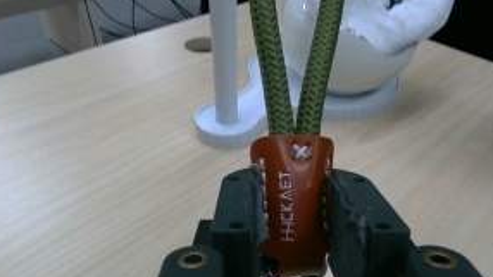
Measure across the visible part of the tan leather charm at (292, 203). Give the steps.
Physical size ~ 3.4 cm
Edges: (292, 135), (292, 276)
Apparent size = 276 - 135 = 141 px
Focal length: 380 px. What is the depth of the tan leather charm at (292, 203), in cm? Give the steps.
Distance from the camera = focal length * physical size / apparent size = 380 * 3.4 / 141 = 9.2 cm
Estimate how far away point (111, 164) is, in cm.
31.1
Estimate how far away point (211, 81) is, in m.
0.42
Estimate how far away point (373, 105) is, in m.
0.37
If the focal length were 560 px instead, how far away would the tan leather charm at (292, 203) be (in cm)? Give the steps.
Distance from the camera = focal length * physical size / apparent size = 560 * 3.4 / 141 = 13.5 cm
